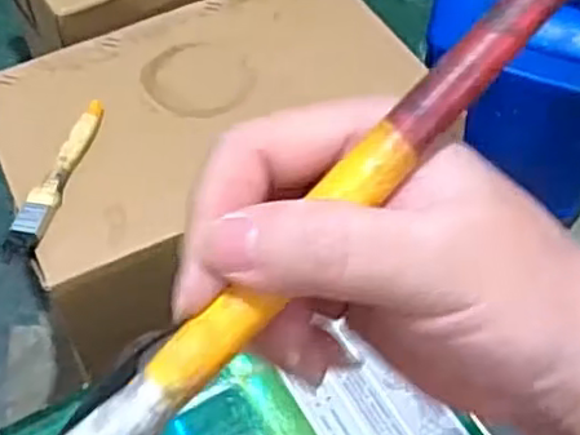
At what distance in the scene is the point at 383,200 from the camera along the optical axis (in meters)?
0.203

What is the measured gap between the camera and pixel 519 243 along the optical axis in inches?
7.86

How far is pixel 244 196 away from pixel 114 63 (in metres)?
0.527

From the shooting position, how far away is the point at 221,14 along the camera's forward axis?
0.723 meters

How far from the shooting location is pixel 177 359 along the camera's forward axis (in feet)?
0.645

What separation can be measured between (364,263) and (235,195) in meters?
0.039

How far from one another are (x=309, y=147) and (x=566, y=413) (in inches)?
3.64

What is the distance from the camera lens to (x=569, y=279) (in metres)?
0.202

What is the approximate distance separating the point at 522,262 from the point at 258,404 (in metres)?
0.343

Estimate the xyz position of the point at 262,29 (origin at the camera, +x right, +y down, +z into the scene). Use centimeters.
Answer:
(-2.5, -16.9, 71.8)

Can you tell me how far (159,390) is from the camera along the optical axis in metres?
0.196

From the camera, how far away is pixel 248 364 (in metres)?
0.526

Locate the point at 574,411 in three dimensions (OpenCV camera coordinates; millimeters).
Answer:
(71, 48, 210)

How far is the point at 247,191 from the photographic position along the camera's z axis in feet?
0.664

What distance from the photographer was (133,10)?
766mm

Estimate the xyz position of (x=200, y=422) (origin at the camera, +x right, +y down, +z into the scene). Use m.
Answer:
(-0.056, 0.126, 0.504)
